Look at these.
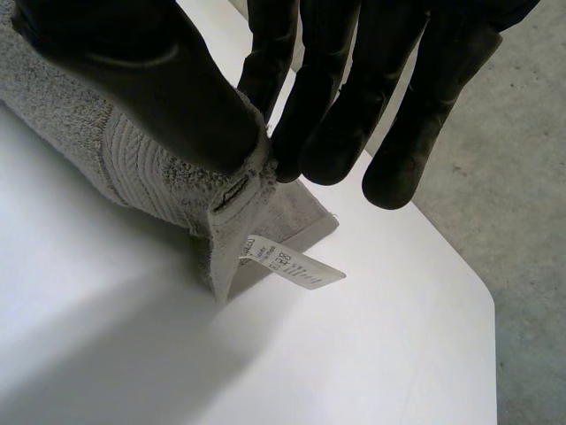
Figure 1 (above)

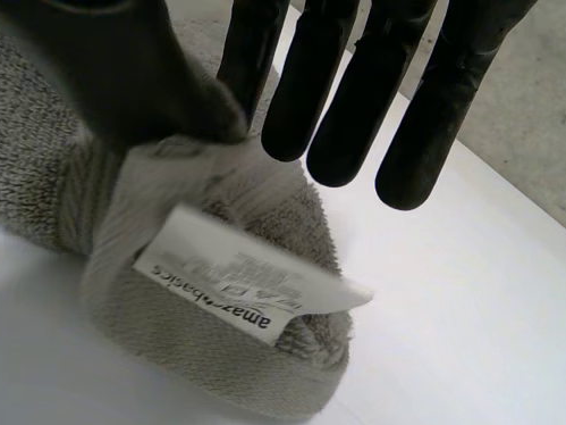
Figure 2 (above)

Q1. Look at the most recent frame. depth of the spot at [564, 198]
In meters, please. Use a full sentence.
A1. Measured from the camera, the spot at [564, 198] is 0.605 meters away.

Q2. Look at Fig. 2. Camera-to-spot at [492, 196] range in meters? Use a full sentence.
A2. The camera depth at the spot at [492, 196] is 0.517 meters.

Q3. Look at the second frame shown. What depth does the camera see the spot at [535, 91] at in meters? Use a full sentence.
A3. The camera's distance to the spot at [535, 91] comes out to 0.576 meters.

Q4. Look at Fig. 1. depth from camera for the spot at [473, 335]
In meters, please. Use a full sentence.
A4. The spot at [473, 335] sits 0.515 meters from the camera.

